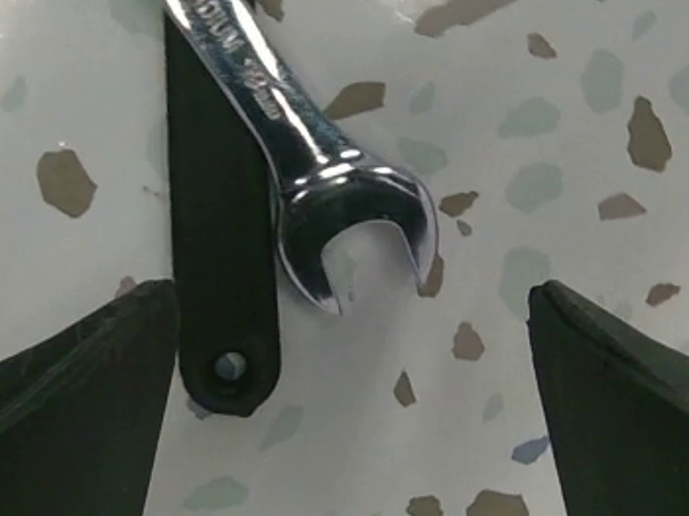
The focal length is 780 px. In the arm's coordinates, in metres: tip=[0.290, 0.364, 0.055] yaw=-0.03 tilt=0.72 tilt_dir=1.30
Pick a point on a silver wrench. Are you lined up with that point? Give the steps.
Silver wrench: pixel (333, 186)
Going straight down, the gripper lands at: (318, 251)
Error right in the picture ≈ 0.004 m
Error up in the picture ≈ 0.016 m
Picture right, in the arm's axes = (cos(yaw), sin(yaw)) = (cos(-0.03), sin(-0.03)) = (1.000, -0.030)
Picture up, in the arm's axes = (-sin(yaw), cos(yaw)) = (0.030, 1.000)
Move = error right × picture right + error up × picture up = 0.004 × (1.000, -0.030) + 0.016 × (0.030, 1.000) = (0.004, 0.016) m
New position = tip + move = (0.290, 0.364) + (0.004, 0.016) = (0.294, 0.380) m
Distance to move = √(0.004² + 0.016²) = 0.016 m
Lined up (within 0.02 m)? 0.016 < 0.02, so yes
